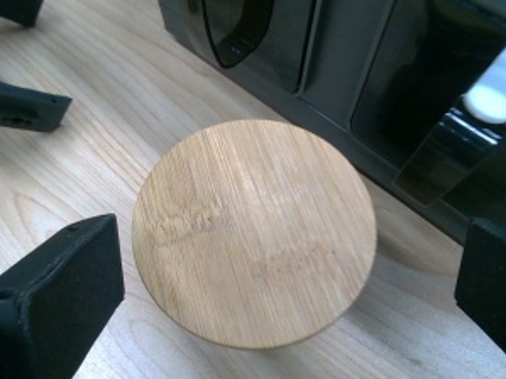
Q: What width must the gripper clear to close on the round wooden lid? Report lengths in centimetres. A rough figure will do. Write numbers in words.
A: Eight centimetres
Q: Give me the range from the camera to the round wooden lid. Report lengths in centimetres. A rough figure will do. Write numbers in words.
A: Twelve centimetres
